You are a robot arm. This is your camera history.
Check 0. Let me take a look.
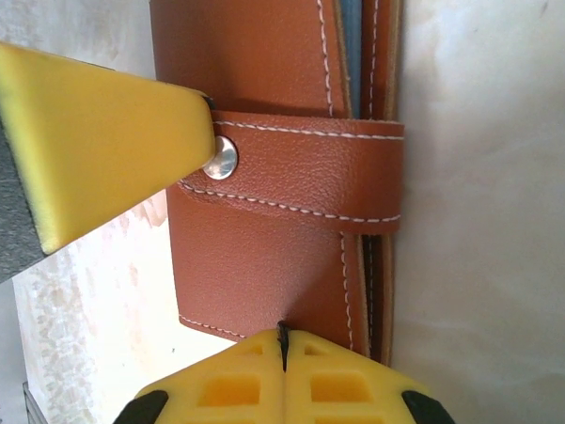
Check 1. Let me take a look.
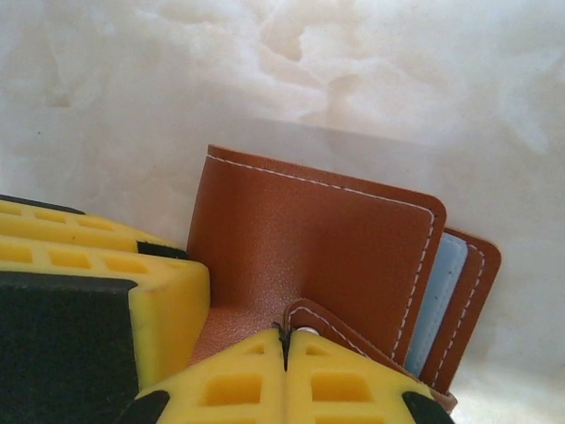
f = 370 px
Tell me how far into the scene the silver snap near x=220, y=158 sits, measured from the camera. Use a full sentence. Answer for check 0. The camera is separated from the silver snap near x=220, y=158 by 0.084 metres.
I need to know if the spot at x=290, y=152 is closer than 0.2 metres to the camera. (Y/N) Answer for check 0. Y
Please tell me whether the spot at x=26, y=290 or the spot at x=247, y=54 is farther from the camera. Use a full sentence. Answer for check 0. Of the two, the spot at x=26, y=290 and the spot at x=247, y=54, the farther is the spot at x=26, y=290.
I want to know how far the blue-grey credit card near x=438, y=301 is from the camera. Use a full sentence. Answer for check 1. The blue-grey credit card near x=438, y=301 sits 0.098 metres from the camera.
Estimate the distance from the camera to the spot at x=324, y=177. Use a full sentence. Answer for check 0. The scene depth at the spot at x=324, y=177 is 0.072 metres.
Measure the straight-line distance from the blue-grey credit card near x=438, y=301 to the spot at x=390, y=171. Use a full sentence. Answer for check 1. The Euclidean distance from the blue-grey credit card near x=438, y=301 to the spot at x=390, y=171 measures 0.037 metres.
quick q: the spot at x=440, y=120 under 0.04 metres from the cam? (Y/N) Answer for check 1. N
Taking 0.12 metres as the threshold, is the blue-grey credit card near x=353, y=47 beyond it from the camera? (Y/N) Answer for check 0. N
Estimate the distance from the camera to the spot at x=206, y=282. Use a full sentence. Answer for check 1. The spot at x=206, y=282 lies at roughly 0.110 metres from the camera.
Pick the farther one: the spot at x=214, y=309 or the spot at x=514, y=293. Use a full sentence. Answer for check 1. Given the spot at x=214, y=309 and the spot at x=514, y=293, the farther one from the lens is the spot at x=214, y=309.
